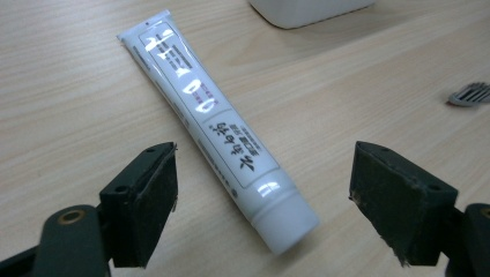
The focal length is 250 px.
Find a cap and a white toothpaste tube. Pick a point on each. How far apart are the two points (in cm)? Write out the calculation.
Cap: pixel (288, 221), depth ~ 11.2 cm
White toothpaste tube: pixel (276, 210), depth ~ 11.4 cm
Offset in the image plane ~ 0.6 cm
Depth offset = 11.4 - 11.2 = 0.2 cm
Distance = sqrt(offset in the image plane**2 + depth offset**2) = sqrt(0.6**2 + 0.2**2) = 0.6 cm
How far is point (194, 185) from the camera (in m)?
0.143
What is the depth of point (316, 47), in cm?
22.3
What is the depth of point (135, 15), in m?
0.221
